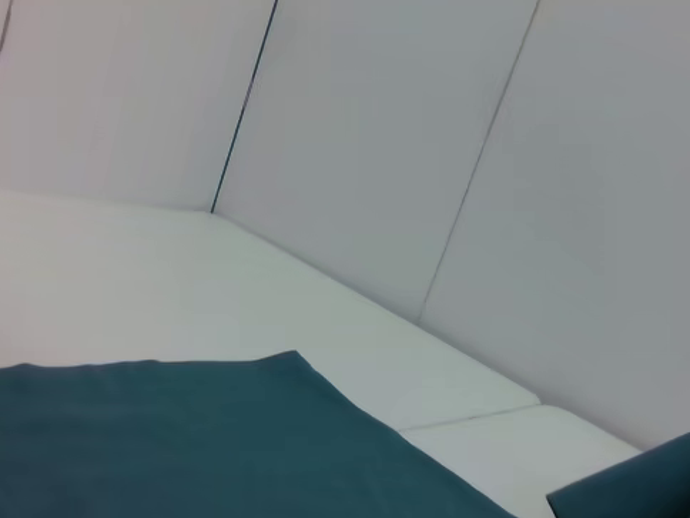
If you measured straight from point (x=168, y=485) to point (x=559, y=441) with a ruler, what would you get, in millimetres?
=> 462
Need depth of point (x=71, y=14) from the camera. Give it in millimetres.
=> 1018
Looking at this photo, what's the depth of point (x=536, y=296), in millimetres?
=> 1008
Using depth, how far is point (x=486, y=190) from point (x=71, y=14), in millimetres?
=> 531
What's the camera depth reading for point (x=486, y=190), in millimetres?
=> 1049
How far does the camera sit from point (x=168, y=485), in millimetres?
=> 521
